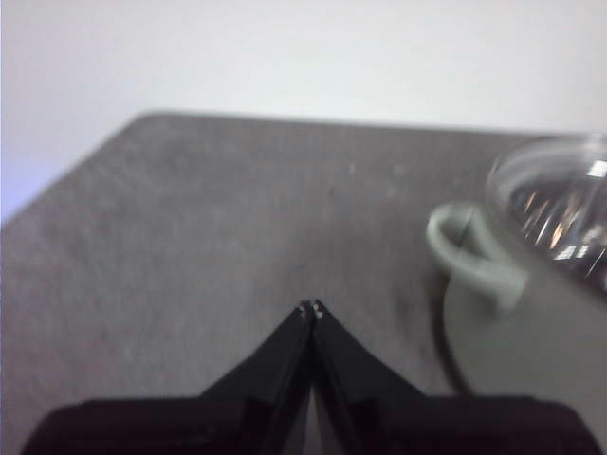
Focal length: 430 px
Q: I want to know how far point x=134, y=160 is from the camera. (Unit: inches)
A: Estimated at 23.1 in.
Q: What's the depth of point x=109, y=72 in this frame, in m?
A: Maybe 0.754 m.
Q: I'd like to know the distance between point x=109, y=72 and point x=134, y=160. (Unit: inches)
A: They're about 10.6 in apart.
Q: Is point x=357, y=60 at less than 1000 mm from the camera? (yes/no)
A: yes
